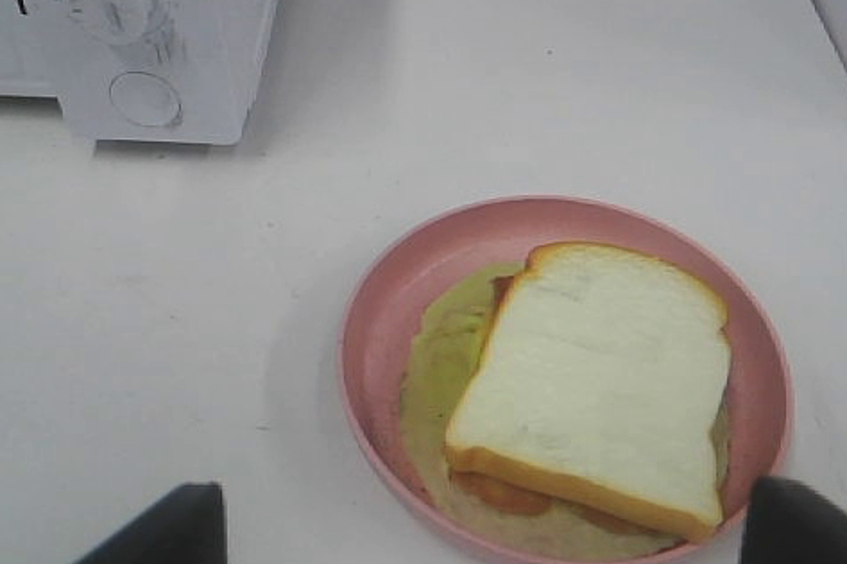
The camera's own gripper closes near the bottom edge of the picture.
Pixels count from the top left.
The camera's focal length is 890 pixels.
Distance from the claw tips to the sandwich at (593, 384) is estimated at 25.9cm.
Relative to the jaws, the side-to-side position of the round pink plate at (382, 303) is 4.4cm left.
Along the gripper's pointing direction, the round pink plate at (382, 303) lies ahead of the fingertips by 31.3cm.
